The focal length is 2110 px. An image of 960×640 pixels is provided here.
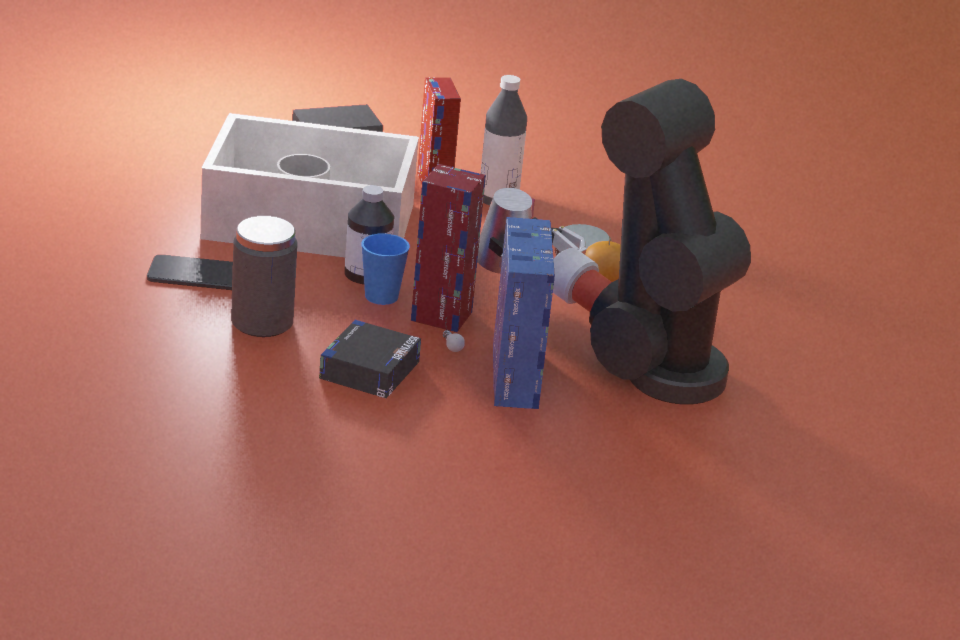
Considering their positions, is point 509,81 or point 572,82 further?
point 572,82

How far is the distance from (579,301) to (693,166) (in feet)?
0.930

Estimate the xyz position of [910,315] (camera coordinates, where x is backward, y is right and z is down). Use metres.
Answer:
(-3.188, 0.649, -0.007)

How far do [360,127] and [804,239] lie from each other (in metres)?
0.731

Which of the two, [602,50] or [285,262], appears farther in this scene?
[602,50]

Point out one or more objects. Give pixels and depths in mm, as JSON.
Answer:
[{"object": "phone", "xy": [191, 271], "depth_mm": 3093}]

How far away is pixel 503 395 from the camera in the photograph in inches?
112.28

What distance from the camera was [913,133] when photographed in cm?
377.8

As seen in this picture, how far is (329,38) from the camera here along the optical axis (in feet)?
12.859

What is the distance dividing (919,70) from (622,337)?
4.602 ft

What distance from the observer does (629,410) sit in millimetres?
2882

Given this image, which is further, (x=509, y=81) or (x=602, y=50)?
(x=602, y=50)

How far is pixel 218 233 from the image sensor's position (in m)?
3.191

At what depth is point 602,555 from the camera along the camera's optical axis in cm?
258.6

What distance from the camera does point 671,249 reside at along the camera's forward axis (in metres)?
2.815

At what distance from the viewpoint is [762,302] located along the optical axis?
3.182 m

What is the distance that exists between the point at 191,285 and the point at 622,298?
636 millimetres

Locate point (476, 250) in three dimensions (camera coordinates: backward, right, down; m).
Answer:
(-3.016, -0.005, -0.099)
